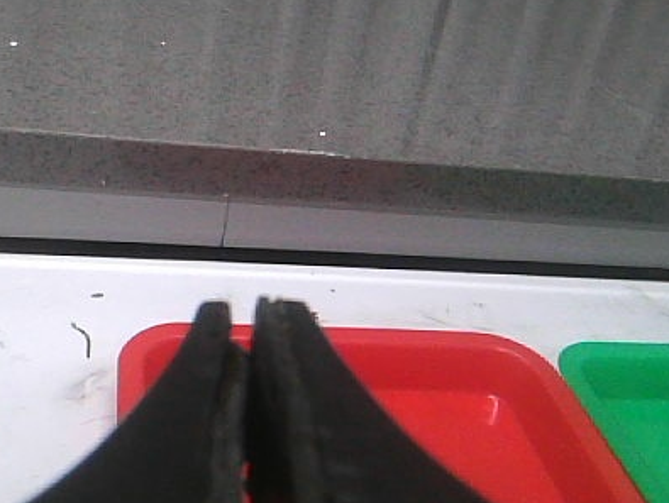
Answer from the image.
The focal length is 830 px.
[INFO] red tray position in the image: column 442, row 395
